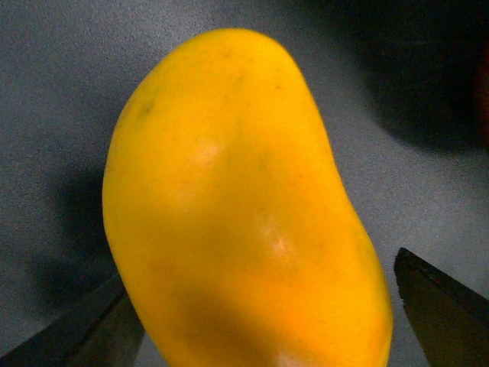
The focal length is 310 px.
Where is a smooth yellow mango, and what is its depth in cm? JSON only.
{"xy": [238, 206], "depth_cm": 6.0}
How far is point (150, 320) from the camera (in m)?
0.065
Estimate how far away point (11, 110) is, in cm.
8.3
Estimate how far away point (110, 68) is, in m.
0.087
